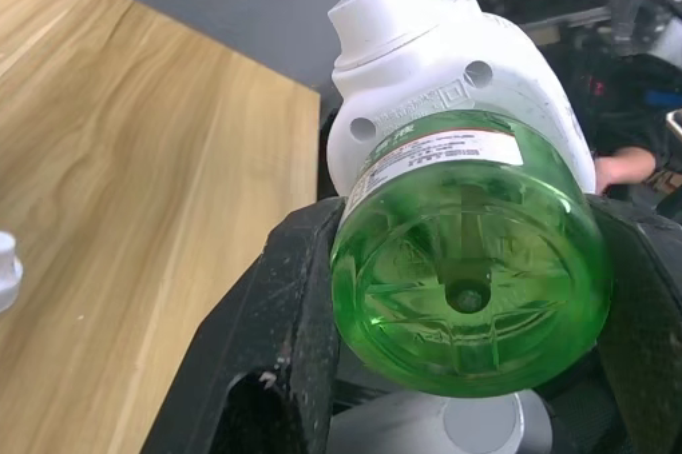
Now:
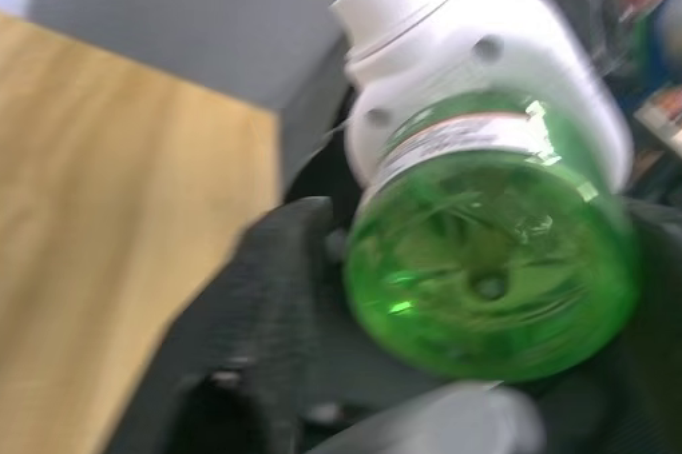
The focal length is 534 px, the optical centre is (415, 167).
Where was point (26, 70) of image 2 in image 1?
[93, 26]
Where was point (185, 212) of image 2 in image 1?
[230, 177]
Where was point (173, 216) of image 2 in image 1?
[218, 179]
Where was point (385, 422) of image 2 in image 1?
[403, 401]
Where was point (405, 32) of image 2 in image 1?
moved
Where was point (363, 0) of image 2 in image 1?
moved
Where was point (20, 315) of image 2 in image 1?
[76, 255]
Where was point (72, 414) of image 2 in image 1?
[117, 351]
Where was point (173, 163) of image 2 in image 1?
[221, 129]
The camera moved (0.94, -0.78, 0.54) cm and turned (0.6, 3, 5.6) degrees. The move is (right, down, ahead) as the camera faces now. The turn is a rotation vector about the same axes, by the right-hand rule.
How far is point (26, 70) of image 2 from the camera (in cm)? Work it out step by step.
Match in image 1: (93, 26)
Lens distortion: small
Corrected for the turn = (93, 26) rotated by (-0.6, -3, -5.6) degrees = (42, 62)
Disparity in x = 42 − 26 = 16 px
Pixels from centre = 42 − 415 = -373 px
Depth = (focal length × move right − pixels from centre × move ahead) ÷ disparity = (534 × 0.94 − (-373) × 0.54) ÷ 16 = (501.96 − (-201.42)) ÷ 16 = 703.38 ÷ 16 = 44.0 cm
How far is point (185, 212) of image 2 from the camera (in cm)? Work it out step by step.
Match in image 1: (230, 177)
Lens distortion: small
Corrected for the turn = (230, 177) rotated by (-0.6, -3, -5.6) degrees = (200, 203)
Disparity in x = 200 − 185 = 15 px
Pixels from centre = 200 − 415 = -215 px
Depth = (focal length × move right − pixels from centre × move ahead) ÷ disparity = (534 × 0.94 − (-215) × 0.54) ÷ 15 = (501.96 − (-116.1)) ÷ 15 = 618.06 ÷ 15 = 41.2 cm
